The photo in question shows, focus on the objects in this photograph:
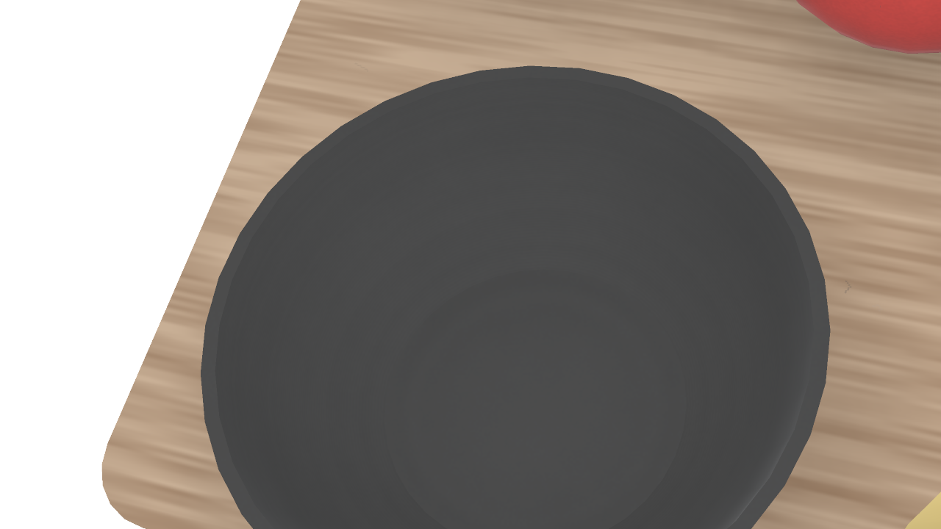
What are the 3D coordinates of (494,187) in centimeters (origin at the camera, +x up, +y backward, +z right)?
(1.7, -34.8, 0.5)

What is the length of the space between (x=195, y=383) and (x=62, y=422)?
3.026 ft

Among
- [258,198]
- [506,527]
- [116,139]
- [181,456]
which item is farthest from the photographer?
[116,139]

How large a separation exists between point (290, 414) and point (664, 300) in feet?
0.27

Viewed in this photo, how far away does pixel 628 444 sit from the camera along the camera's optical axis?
12.95 inches

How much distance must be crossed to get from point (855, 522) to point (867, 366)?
1.37 inches

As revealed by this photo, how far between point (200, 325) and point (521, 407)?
3.19 inches

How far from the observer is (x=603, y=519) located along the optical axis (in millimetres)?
322

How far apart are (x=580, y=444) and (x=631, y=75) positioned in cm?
9.7

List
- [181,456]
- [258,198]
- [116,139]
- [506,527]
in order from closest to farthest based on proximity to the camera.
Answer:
1. [506,527]
2. [181,456]
3. [258,198]
4. [116,139]

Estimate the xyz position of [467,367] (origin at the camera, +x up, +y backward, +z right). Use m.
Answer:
(-0.023, -0.344, -0.001)

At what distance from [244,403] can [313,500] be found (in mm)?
24

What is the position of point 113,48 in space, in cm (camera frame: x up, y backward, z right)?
(19.5, -141.1, -32.1)

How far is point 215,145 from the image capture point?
134.0cm

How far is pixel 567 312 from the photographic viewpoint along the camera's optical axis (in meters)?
0.35

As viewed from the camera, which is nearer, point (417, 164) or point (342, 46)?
point (417, 164)

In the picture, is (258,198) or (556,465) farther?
(258,198)

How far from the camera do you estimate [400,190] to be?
0.34 m

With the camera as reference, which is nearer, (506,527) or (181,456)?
(506,527)

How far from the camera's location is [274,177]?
0.38 metres

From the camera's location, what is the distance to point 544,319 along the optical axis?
0.35 metres

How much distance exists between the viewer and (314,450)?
0.33 metres

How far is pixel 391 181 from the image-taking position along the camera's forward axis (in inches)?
13.50
